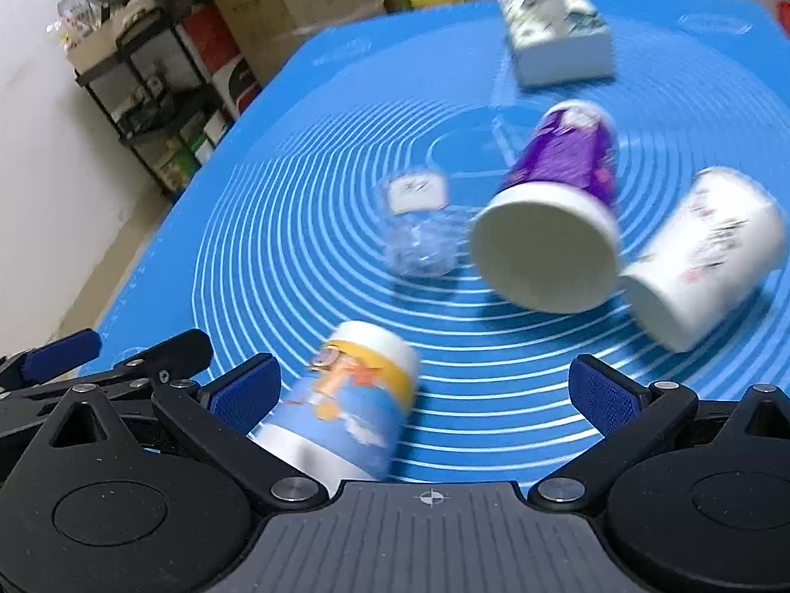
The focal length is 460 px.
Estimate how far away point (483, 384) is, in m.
0.231
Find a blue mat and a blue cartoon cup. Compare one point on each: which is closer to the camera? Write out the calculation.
Blue mat: at (311, 216), depth ≈ 36.0 cm
Blue cartoon cup: at (347, 404), depth ≈ 18.4 cm
Comparison: 18.4 < 36.0
Closer: blue cartoon cup
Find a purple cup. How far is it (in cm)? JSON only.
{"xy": [560, 198], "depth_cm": 19.5}
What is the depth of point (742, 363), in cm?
19.1
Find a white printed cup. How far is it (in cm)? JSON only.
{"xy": [705, 258], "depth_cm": 17.8}
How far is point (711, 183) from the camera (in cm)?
19.5
